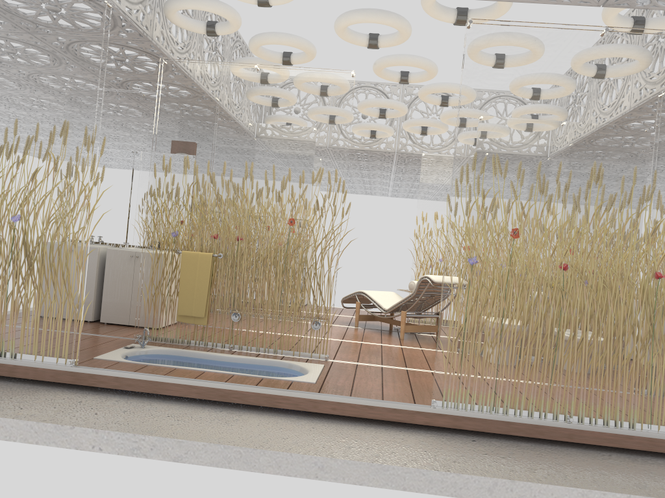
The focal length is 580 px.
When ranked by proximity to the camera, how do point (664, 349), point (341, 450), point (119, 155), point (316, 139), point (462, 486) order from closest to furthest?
point (462, 486), point (341, 450), point (664, 349), point (316, 139), point (119, 155)

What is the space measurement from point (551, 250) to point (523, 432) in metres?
1.21

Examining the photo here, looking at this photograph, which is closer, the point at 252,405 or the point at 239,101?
the point at 252,405

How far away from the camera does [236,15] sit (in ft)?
17.3

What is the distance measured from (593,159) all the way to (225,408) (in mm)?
2965

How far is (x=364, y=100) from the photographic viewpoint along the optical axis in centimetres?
790

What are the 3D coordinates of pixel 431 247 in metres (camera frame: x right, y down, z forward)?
(1.51, -0.02, 8.78)

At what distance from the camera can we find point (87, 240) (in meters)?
4.06

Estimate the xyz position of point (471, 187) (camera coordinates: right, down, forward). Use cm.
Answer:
(92, -41, 382)

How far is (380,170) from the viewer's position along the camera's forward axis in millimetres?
12227

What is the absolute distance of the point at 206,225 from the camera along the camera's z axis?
206 inches

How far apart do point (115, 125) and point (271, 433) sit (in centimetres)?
454

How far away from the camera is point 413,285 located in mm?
6896

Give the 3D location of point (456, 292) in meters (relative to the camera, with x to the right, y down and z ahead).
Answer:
(0.82, 0.29, 3.81)

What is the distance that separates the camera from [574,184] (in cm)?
376

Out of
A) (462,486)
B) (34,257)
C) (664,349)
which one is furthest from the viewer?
(34,257)

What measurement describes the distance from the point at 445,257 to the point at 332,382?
50.5 inches

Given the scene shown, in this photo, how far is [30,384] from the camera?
411cm

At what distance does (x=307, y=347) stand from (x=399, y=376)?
2.90ft

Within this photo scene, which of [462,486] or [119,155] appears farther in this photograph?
[119,155]

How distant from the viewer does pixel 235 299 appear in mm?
5208

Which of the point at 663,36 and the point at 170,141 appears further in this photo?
the point at 170,141

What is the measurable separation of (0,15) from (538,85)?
3.78 metres
